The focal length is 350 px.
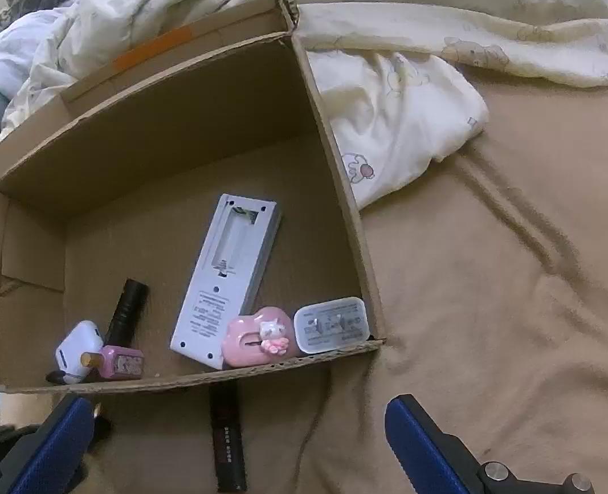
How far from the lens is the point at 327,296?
0.765ft

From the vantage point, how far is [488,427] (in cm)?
16.3

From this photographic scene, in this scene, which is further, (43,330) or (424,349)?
(43,330)

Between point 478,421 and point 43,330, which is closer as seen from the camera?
point 478,421

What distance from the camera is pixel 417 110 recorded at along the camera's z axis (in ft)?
0.837

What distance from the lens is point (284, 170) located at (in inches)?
10.93

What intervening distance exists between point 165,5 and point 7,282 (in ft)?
1.147

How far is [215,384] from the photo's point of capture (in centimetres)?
21.9

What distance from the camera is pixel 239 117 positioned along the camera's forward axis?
0.821ft

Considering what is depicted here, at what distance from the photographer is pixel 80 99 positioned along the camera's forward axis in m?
0.349

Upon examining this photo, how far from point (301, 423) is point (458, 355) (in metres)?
0.106

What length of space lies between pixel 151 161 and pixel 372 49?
237mm

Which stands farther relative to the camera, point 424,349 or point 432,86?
point 432,86

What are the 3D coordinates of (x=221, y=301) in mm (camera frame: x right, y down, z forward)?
(-55, 36, 230)

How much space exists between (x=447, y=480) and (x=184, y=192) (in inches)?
11.23

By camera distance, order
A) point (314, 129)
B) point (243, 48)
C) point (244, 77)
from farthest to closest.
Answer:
1. point (314, 129)
2. point (244, 77)
3. point (243, 48)

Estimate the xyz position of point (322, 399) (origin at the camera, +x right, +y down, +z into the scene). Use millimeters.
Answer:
(14, 93, 201)

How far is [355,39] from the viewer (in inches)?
12.05

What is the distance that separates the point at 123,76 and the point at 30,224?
0.679ft

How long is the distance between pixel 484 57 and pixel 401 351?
0.932 feet

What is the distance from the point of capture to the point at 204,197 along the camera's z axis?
11.21 inches

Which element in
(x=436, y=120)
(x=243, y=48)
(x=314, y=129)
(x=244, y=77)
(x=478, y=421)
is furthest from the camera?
(x=314, y=129)

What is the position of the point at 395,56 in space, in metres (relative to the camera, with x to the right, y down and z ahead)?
(0.093, -0.183, 0.294)
